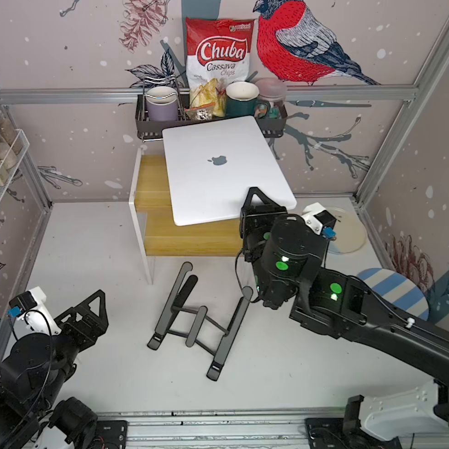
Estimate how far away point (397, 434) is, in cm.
58.5
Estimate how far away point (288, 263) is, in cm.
40.2
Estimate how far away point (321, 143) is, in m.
1.143
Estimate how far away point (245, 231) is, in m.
0.521
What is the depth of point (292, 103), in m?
1.024
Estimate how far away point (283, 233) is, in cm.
41.0
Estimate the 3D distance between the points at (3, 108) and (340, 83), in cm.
97.6
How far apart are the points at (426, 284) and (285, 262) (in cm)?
80.1
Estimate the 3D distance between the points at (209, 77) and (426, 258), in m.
0.794
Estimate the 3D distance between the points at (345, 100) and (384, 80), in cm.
10.7
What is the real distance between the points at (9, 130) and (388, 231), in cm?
121.0
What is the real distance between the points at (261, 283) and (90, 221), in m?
0.869
